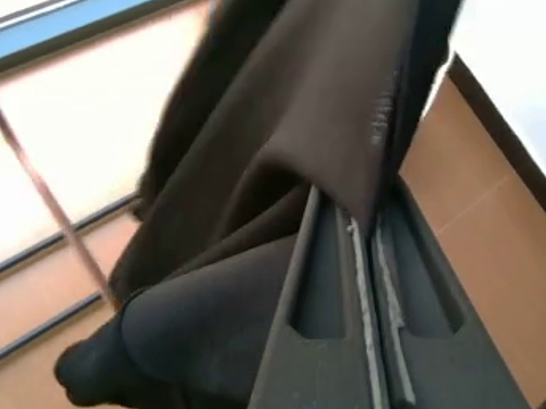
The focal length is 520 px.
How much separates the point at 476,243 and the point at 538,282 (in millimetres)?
250

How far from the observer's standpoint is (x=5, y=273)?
3.882 ft

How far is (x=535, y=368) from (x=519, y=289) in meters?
0.24

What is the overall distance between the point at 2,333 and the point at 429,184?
1.14 m

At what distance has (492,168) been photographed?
156.9 centimetres

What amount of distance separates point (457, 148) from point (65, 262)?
3.701 feet

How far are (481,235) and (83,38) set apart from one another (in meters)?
1.23

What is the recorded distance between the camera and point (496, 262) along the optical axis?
150.2 cm

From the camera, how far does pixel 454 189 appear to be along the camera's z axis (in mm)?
1514

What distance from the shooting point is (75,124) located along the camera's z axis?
1.30 m

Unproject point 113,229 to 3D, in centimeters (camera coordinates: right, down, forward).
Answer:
(-37.5, 5.9, 126.6)

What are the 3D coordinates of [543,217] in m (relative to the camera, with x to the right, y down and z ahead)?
(0.867, 0.044, 1.584)

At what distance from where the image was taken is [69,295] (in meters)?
1.21

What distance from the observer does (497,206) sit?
154.5 cm

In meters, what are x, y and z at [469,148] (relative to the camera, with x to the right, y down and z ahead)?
(0.608, -0.175, 1.559)

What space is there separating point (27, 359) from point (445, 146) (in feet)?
4.02

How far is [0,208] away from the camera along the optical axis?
1210 millimetres

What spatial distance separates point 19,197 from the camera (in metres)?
1.23
